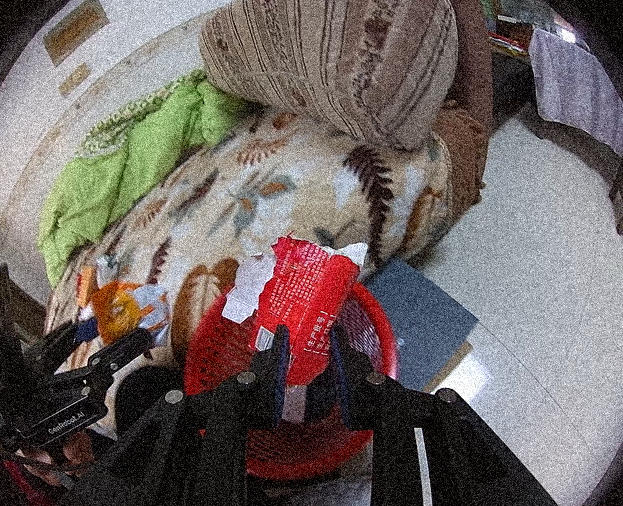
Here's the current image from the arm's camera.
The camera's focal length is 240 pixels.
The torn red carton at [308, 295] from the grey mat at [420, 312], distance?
0.285 meters
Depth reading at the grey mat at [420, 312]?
0.348 meters
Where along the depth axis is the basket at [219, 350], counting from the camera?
0.253 meters
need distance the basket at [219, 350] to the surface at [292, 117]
0.601 meters
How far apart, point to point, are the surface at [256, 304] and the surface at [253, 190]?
0.275 meters
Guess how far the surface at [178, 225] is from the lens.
0.416 meters
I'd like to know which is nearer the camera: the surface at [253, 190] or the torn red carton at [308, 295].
the torn red carton at [308, 295]
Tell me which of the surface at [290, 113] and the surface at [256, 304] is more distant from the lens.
the surface at [290, 113]
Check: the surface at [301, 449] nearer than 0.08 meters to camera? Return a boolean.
false
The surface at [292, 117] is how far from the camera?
0.562 meters
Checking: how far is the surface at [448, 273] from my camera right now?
0.627 meters
